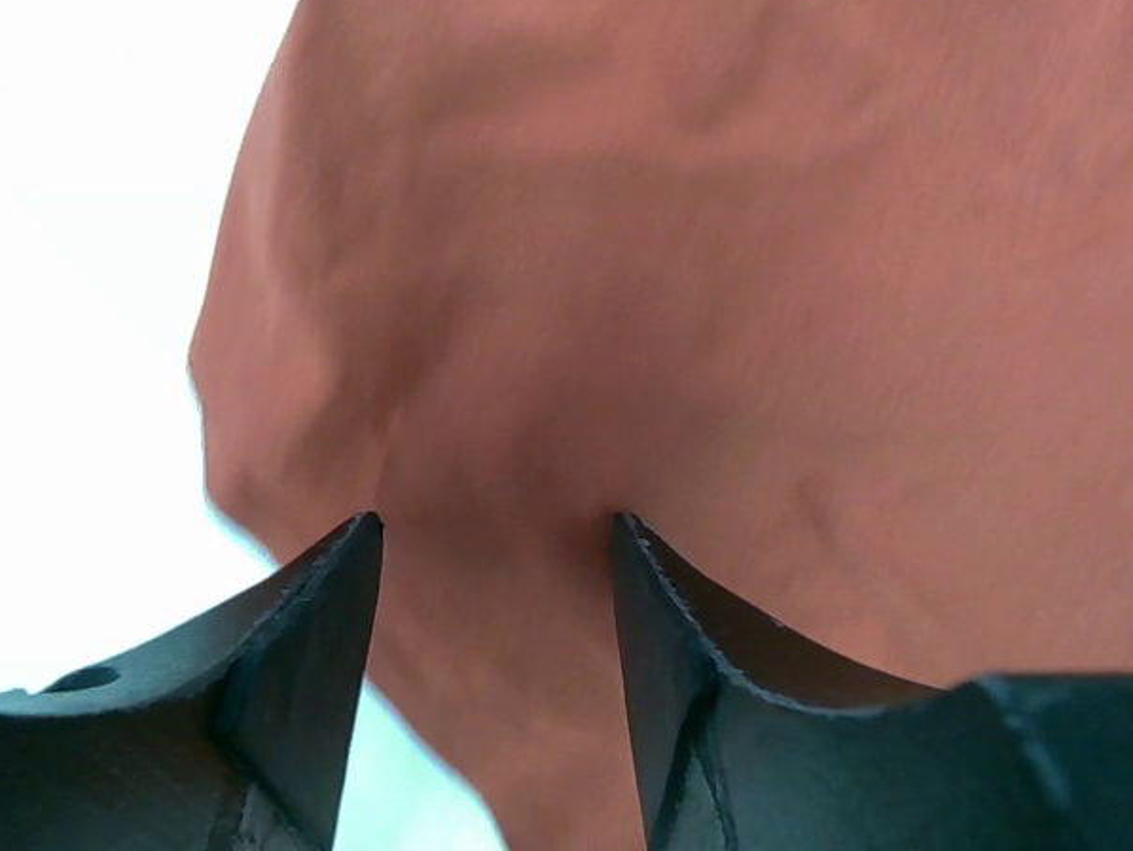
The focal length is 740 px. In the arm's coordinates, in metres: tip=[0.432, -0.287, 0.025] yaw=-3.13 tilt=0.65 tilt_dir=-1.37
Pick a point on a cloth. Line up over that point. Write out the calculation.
Cloth: pixel (730, 243)
Going straight down, the gripper lands at: (498, 523)
Offset right in the image ≈ 0.043 m
Offset up in the image ≈ 0.056 m
Image right, in the arm's axes = (cos(yaw), sin(yaw)) = (cos(-3.13), sin(-3.13)) = (-1.000, -0.012)
Image up, in the arm's axes = (-sin(yaw), cos(yaw)) = (0.012, -1.000)
Move = offset right × image right + offset up × image up = 0.043 × (-1.000, -0.012) + 0.056 × (0.012, -1.000) = (-0.042, -0.057) m
New position = tip + move = (0.432, -0.287) + (-0.042, -0.057) = (0.390, -0.344) m
Length of the move = √((-0.042)² + (-0.057)²) = 0.071 m
Lined up before the move (within 0.02 m)? 0.071 ≥ 0.02, so no
